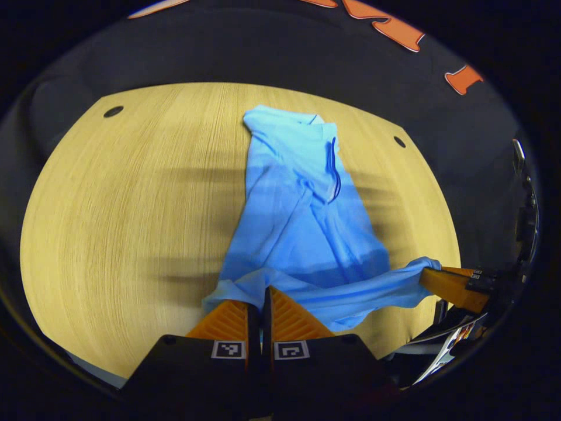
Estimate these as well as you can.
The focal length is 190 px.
Taking pixel (x=164, y=303) as the reference, how far behind it is pixel (x=123, y=167) in depth in centimeters? Reply in plain English.

The camera's distance to pixel (x=123, y=167) is greater than its distance to pixel (x=164, y=303) by 6.4 centimetres.

Taking pixel (x=262, y=142) as the reference, how far behind it is pixel (x=391, y=193) in depth in centimeters? Reply in plain English.

The camera's distance to pixel (x=391, y=193) is greater than its distance to pixel (x=262, y=142) by 5.0 centimetres.

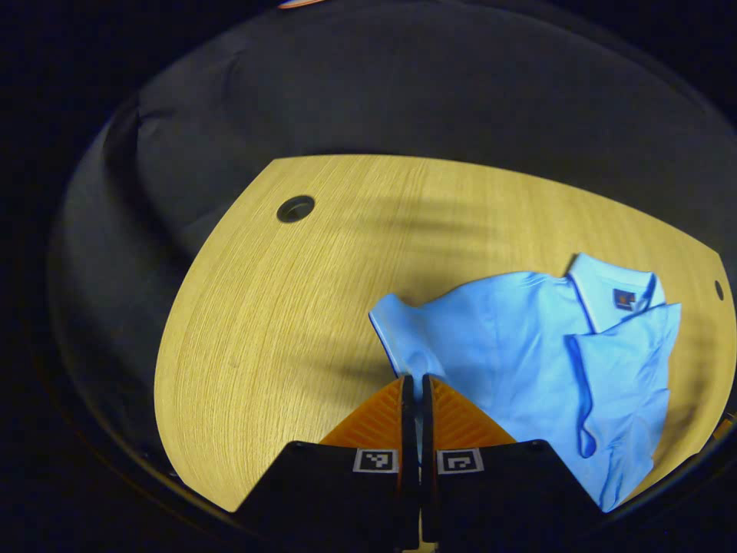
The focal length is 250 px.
Taking pixel (x=337, y=415) as the reference, how far behind it is pixel (x=501, y=251) in depth in centimeters? Reply in plain English.

The camera's distance to pixel (x=501, y=251) is greater than its distance to pixel (x=337, y=415) by 5.2 centimetres.

